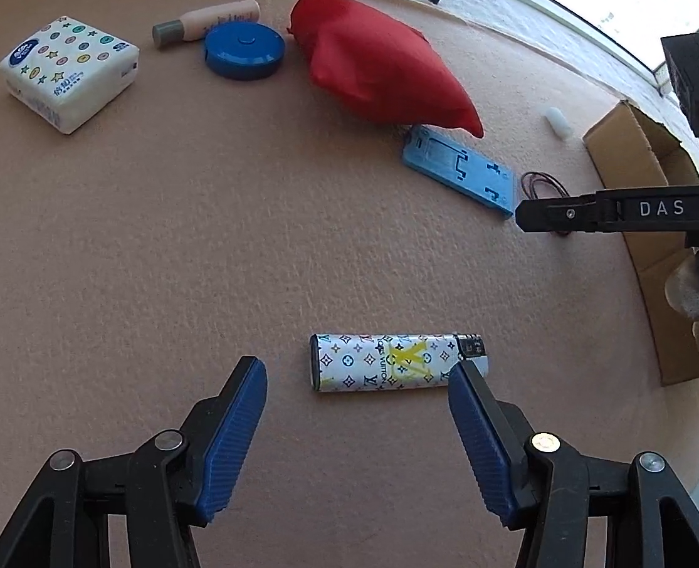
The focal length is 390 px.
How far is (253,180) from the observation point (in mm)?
171

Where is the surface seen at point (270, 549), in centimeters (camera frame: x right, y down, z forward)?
(-3.0, 10.0, 11.7)

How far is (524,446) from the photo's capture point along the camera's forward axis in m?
0.074

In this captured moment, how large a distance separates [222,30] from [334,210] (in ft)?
0.444

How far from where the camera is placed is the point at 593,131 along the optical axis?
11.59 inches

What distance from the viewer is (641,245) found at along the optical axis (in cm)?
25.4

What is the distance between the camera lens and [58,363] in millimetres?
114

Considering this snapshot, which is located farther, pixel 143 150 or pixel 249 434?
pixel 143 150

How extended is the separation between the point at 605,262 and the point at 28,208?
0.362 m

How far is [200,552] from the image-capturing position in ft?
0.354

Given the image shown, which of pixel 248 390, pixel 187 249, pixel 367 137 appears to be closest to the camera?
pixel 248 390

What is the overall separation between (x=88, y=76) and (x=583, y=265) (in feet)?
1.041

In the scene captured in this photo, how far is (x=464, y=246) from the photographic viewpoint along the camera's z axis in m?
0.200

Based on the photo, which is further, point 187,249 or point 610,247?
point 610,247

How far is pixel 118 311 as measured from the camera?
130 millimetres

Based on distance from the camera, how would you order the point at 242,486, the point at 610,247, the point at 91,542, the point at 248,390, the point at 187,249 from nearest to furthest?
the point at 91,542 → the point at 248,390 → the point at 242,486 → the point at 187,249 → the point at 610,247

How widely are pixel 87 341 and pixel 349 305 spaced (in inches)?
4.32

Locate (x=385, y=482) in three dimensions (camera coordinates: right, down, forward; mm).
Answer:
(14, 81, 141)

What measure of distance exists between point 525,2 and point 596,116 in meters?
0.284

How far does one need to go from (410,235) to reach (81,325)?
0.156 metres

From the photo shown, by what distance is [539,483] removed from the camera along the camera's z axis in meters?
0.065

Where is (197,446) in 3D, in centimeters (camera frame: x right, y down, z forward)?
(-3.3, 3.6, 7.5)

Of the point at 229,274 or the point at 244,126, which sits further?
the point at 244,126
